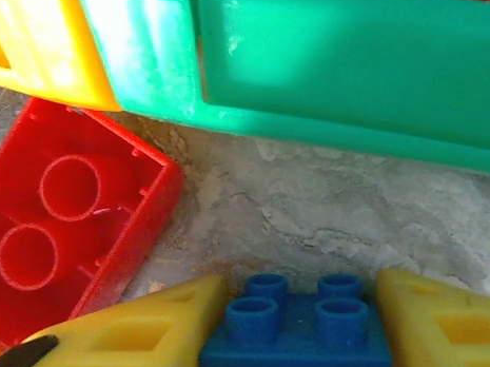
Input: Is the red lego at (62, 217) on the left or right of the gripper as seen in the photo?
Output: Left.
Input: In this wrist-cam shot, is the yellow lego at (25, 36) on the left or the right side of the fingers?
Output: Left.
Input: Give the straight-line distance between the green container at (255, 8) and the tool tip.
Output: 6.6 cm.
